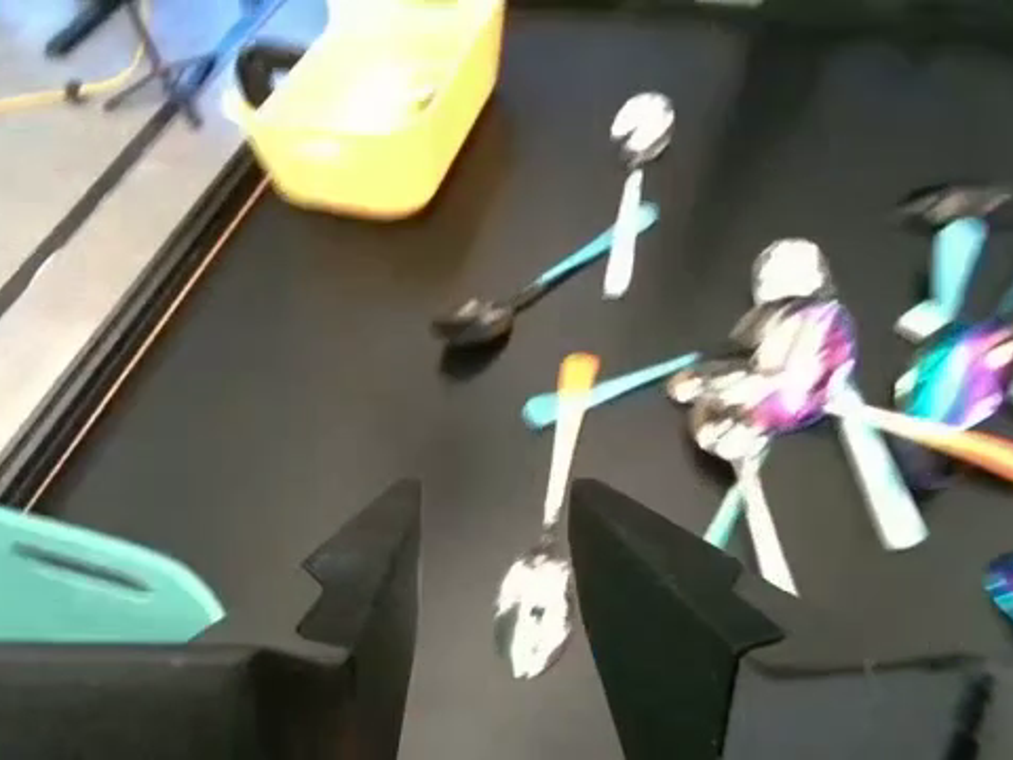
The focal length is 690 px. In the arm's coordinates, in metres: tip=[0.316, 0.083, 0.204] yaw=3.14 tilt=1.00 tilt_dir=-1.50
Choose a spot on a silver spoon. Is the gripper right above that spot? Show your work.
Silver spoon: at (534, 613)
Going straight down, the gripper lands at: (517, 747)
Offset right in the picture ≈ 0.012 m
Offset up in the picture ≈ 0.054 m
Picture right, in the arm's axes = (cos(yaw), sin(yaw)) = (cos(3.14), sin(3.14)) = (-1.000, 0.002)
Picture up, in the arm's axes = (-sin(yaw), cos(yaw)) = (-0.002, -1.000)
Move = offset right × picture right + offset up × picture up = 0.012 × (-1.000, 0.002) + 0.054 × (-0.002, -1.000) = (-0.012, -0.054) m
New position = tip + move = (0.316, 0.083) + (-0.012, -0.054) = (0.304, 0.029) m
Distance to move = √((-0.012)² + (-0.054)²) = 0.055 m
Lined up (within 0.02 m)? 0.055 ≥ 0.02, so no
